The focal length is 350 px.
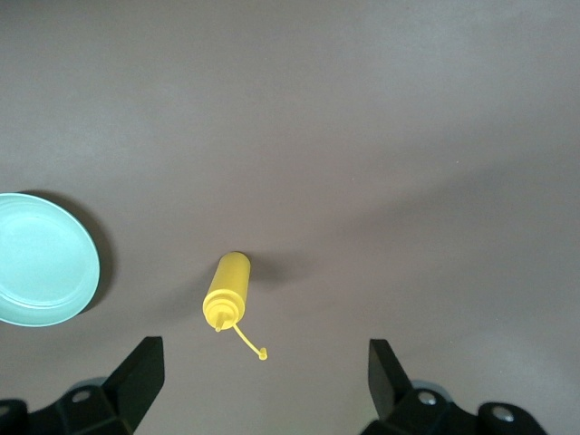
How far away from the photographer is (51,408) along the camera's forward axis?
0.103 meters

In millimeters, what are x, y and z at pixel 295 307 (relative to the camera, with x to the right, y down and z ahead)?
(6, 140, 552)

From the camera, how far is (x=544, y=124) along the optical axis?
50.3 centimetres

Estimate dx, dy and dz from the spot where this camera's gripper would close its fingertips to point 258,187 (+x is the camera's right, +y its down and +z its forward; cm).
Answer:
(-3.7, -10.5, 33.7)

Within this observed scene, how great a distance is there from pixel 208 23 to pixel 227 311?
0.359 meters

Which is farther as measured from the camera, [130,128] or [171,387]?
[171,387]

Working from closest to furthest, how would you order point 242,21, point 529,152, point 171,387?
point 242,21 → point 529,152 → point 171,387

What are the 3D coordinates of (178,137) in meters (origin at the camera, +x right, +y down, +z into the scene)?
(-0.154, -0.112, 0.478)

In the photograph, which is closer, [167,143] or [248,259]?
[167,143]

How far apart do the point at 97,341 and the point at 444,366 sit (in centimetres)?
57.5

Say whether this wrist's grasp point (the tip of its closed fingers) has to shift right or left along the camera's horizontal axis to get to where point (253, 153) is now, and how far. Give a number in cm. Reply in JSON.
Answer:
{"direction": "left", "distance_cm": 4.3}

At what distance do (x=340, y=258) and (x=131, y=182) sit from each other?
321mm

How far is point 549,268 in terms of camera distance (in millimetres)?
562

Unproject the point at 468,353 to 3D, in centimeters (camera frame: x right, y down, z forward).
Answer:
(30.1, 23.1, 59.4)

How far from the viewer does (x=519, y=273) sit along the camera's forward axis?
0.561m

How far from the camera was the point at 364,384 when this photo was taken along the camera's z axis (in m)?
0.598

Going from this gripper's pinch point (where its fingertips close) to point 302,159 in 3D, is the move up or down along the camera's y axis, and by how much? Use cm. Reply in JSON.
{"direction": "up", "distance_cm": 14.4}

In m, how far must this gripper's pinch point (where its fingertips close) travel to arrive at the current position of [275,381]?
0.473

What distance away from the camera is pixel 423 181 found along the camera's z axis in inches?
20.20

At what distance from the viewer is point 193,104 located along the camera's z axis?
46.8 cm

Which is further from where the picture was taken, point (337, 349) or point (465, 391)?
point (465, 391)

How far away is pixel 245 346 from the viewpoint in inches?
22.28

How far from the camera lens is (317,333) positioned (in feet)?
1.859

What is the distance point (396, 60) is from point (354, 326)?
1.321 feet

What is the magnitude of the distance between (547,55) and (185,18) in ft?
1.610

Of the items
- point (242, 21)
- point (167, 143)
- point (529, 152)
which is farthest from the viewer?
point (529, 152)

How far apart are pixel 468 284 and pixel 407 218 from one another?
0.512 ft
